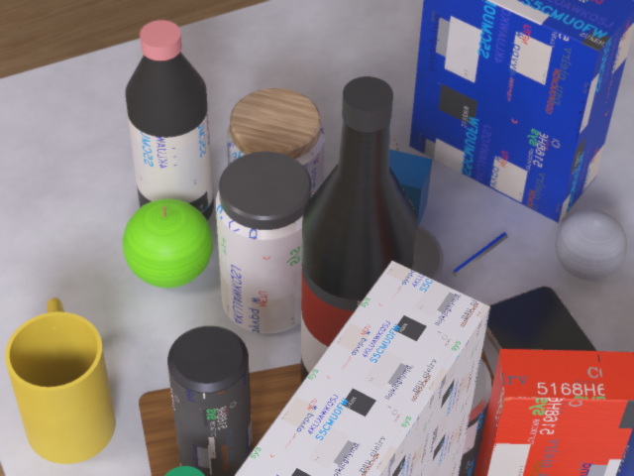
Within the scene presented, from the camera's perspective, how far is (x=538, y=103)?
1.05m

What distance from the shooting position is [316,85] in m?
1.24

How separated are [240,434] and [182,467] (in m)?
0.07

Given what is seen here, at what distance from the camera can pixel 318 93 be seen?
1228 mm

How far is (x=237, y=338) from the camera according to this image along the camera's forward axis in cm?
88.6

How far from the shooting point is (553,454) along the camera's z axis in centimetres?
86.7

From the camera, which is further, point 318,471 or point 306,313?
point 306,313

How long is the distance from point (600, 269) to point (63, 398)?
430mm

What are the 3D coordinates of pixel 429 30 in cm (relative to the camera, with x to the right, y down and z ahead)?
(9.0, -16.6, 107.7)

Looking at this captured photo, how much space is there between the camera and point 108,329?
1.05 metres

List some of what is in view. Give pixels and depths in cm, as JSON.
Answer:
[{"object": "mug", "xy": [67, 409], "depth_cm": 92.4}, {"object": "bottle", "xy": [353, 221], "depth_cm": 84.6}]

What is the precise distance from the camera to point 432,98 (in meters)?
1.13

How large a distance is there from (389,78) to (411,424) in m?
0.64

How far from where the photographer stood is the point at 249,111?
107.6 cm

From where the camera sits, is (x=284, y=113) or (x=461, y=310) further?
(x=284, y=113)

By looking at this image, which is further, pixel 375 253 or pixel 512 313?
pixel 512 313

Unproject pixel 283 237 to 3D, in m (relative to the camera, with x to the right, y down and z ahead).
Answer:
(-0.024, 0.000, 0.962)

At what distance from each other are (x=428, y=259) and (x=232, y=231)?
197 mm
